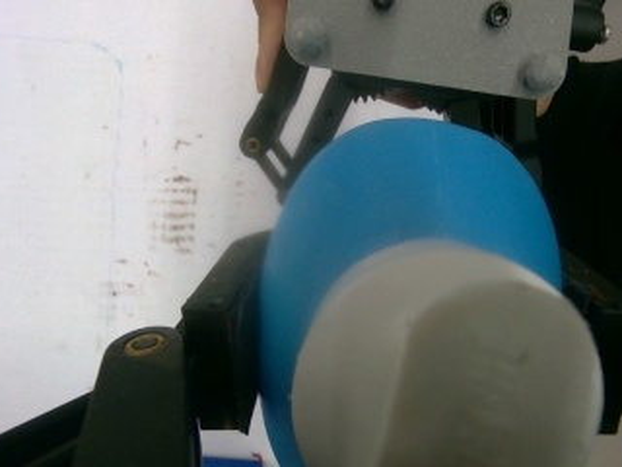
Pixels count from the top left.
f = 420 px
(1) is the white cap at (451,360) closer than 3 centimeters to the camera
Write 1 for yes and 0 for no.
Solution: 0
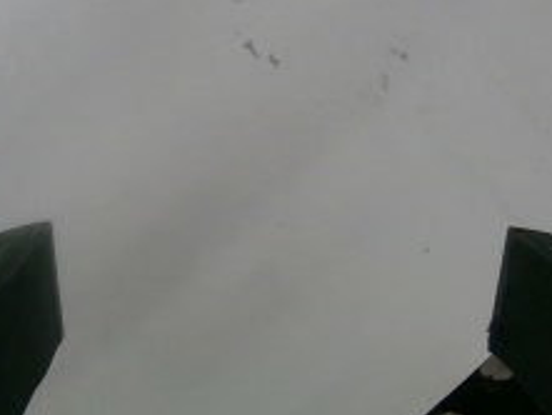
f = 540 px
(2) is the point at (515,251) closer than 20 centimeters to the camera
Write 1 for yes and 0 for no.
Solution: 1
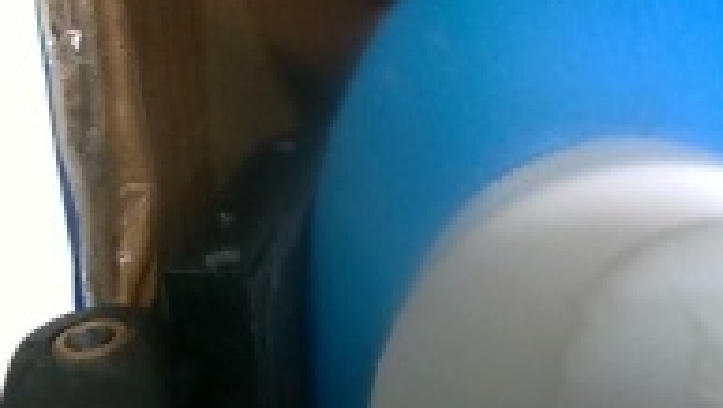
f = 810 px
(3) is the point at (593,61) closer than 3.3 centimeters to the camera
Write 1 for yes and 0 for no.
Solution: 0
